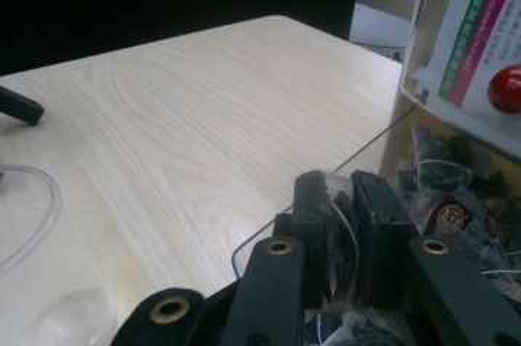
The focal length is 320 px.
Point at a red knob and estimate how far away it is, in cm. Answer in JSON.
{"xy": [514, 87], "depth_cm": 11.1}
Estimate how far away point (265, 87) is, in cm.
38.4
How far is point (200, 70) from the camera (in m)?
0.412
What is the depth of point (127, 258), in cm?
21.3
